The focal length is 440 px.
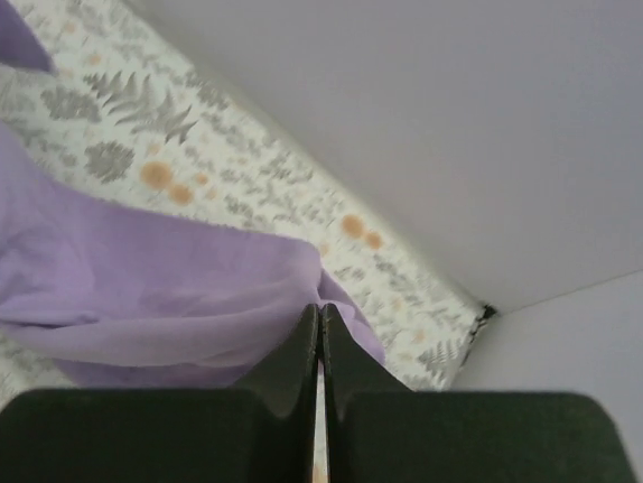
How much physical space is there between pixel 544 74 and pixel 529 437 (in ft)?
1.641

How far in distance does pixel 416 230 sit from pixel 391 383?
64.2cm

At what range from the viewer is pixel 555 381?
52.4 cm

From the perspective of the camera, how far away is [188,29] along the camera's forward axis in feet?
2.196

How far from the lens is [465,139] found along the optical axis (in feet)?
1.791

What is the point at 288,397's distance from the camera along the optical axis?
72 mm

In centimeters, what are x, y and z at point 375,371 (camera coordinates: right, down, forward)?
(1.1, 2.6, 8.7)

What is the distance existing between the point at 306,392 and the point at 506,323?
70.1cm

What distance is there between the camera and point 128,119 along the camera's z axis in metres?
0.604

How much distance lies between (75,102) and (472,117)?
0.507 metres

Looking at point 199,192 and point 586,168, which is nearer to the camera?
point 586,168

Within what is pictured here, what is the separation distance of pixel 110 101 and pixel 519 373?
0.668 metres

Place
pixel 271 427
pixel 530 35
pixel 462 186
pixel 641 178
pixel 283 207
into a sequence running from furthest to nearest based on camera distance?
pixel 283 207
pixel 462 186
pixel 641 178
pixel 530 35
pixel 271 427

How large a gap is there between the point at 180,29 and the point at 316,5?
26.0 centimetres

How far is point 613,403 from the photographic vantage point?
43.8 cm

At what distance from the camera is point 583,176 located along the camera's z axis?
49.7cm

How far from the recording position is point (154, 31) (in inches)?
26.61

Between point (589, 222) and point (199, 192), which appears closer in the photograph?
point (589, 222)

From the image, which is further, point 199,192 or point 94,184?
point 199,192

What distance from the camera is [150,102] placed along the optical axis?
0.628m

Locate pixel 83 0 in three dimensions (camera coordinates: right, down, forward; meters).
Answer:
(-0.346, -0.350, 0.648)

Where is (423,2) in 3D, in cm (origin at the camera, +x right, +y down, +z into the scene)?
(10.7, -24.8, 46.1)

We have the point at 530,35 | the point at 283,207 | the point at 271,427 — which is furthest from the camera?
the point at 283,207
